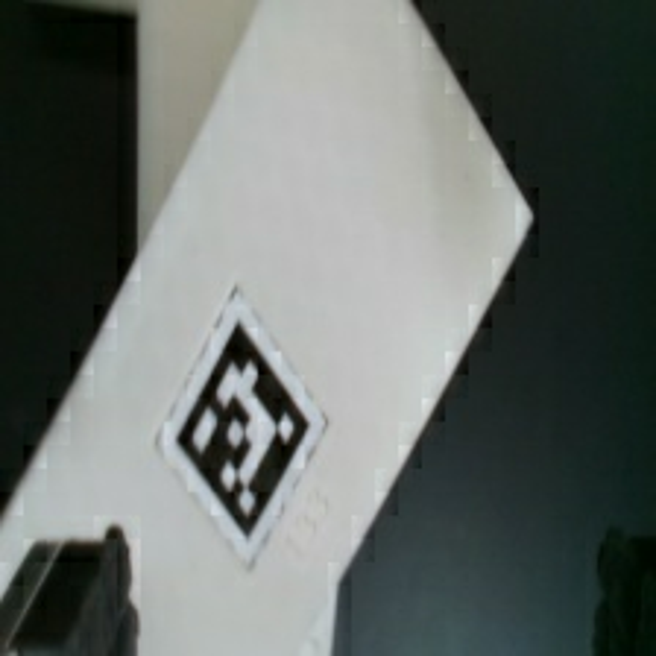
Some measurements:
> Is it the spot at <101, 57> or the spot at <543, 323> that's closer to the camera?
The spot at <101, 57>
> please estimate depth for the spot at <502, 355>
278 mm
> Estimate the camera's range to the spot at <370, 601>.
286 mm
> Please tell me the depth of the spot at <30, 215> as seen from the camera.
239 mm
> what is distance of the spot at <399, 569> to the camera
286 mm
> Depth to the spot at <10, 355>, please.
245 mm
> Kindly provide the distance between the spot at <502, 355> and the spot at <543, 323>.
27 mm
